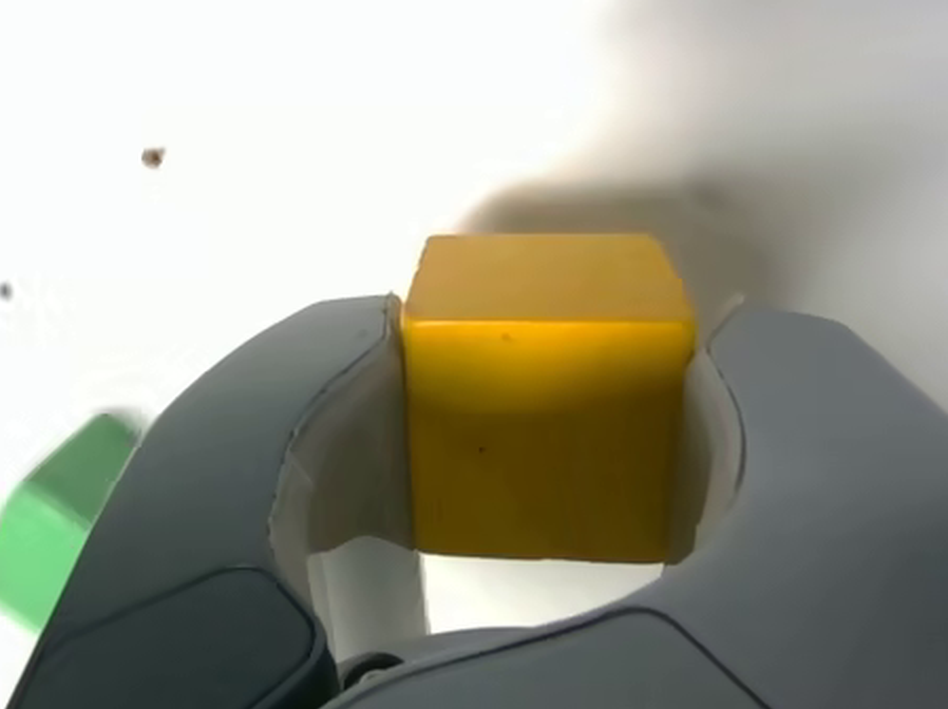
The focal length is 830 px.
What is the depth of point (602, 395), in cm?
10.8
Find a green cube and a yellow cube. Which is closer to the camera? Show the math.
Green cube: at (49, 526), depth: about 19.2 cm
Yellow cube: at (547, 391), depth: about 10.9 cm
Compare the depths: 10.9 < 19.2
Closer to the camera: yellow cube
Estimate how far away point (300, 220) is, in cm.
19.2
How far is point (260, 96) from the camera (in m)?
0.182
